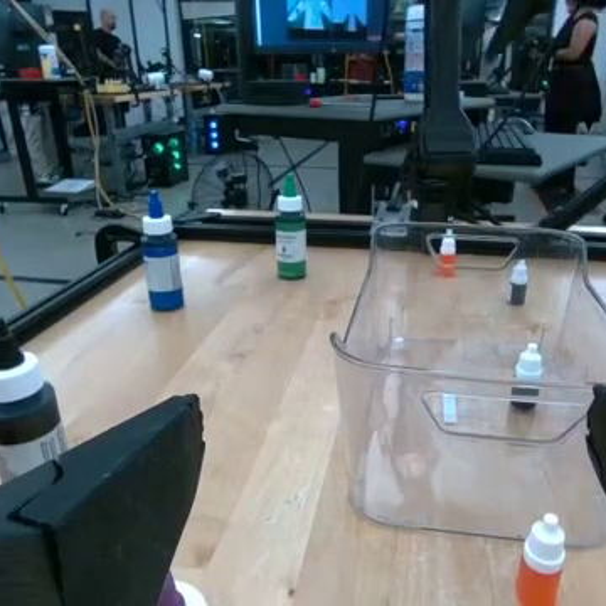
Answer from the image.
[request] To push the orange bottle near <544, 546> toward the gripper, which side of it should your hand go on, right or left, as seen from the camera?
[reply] right
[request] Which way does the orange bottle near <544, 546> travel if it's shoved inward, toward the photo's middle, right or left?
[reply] left
